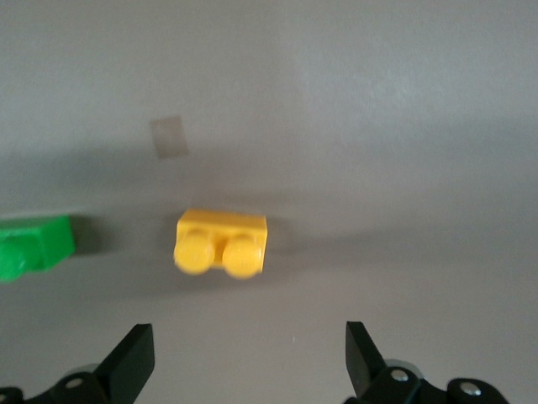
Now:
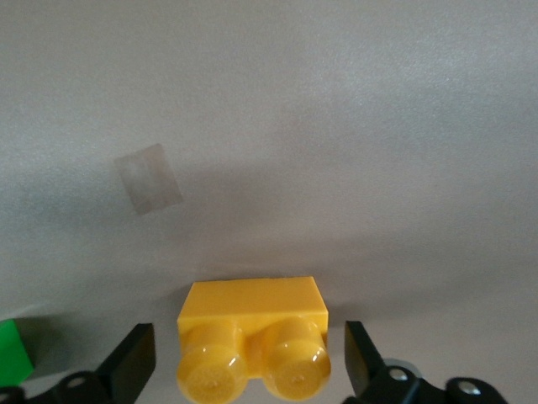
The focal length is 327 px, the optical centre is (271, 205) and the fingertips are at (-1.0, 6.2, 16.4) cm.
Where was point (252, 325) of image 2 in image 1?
[222, 233]
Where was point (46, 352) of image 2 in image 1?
[86, 239]
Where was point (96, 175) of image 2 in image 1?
[135, 129]
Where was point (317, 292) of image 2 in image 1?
[265, 223]
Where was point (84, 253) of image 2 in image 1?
[120, 179]
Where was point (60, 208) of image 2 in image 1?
[108, 147]
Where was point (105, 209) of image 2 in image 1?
[138, 152]
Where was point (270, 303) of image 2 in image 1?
[234, 224]
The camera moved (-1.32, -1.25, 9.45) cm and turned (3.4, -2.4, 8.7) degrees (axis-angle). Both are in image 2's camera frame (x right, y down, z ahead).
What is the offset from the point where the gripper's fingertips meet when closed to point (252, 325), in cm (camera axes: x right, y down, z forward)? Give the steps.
Same point in image 1: (222, 233)
Lens distortion: small
With the camera's turn undone = (222, 233) rotated by (-3.4, 2.4, -8.7) degrees = (242, 258)
Parallax in y = 258 − 325 = -67 px
Pixels from centre = 258 − 205 = 53 px
Depth = (focal length × move down − pixels from centre × move ahead) ÷ parallax = (327 × (-1.25) − 53 × 9.45) ÷ (-67) = (-408.75 − 500.85) ÷ (-67) = -909.6 ÷ (-67) = 13.6 cm
Right of the camera = (x − centre x) × depth ÷ focal length = (252 − 271) × 13.6 ÷ 327 = -0.8 cm
Down from the camera = (y − centre y) × depth ÷ focal length = (325 − 205) × 13.6 ÷ 327 = 5.0 cm
From the fingertips = (right, down, depth) − fingertips = (-0.8, 5.0, 13.6) − (-1.0, 6.2, 16.4) = (0.2, -1.2, -2.8) cm
Is that point where the fingertips would close? maybe
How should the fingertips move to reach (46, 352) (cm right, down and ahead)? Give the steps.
Same point in image 1: (86, 239)
Lens distortion: small
With the camera's turn undone = (86, 239) rotated by (-3.4, 2.4, -8.7) degrees = (110, 284)
Parallax in y = 284 − 352 = -68 px
Pixels from centre = 284 − 205 = 79 px
Depth = (focal length × move down − pixels from centre × move ahead) ÷ parallax = (327 × (-1.25) − 79 × 9.45) ÷ (-68) = (-408.75 − 746.55) ÷ (-68) = -1155.3 ÷ (-68) = 17.0 cm
Right of the camera ≈ -11.8 cm
Down from the camera ≈ 7.8 cm
From the fingertips = (right, down, depth) − fingertips = (-11.8, 7.8, 17.0) − (-1.0, 6.2, 16.4) = (-10.8, 1.6, 0.6) cm
Is that point where the fingertips would close? no
